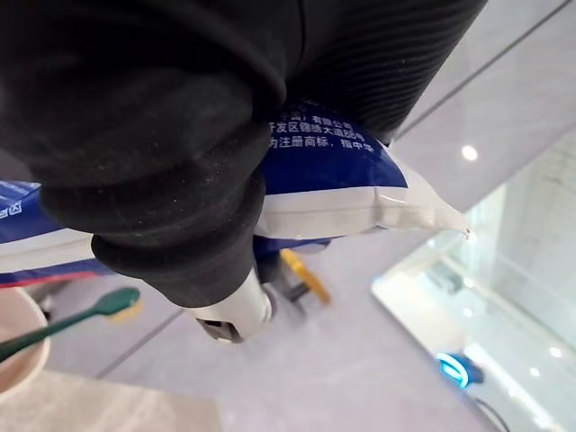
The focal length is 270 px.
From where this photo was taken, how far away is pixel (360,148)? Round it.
0.08 m

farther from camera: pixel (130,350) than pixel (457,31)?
Yes

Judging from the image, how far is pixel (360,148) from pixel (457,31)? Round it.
0.05 m

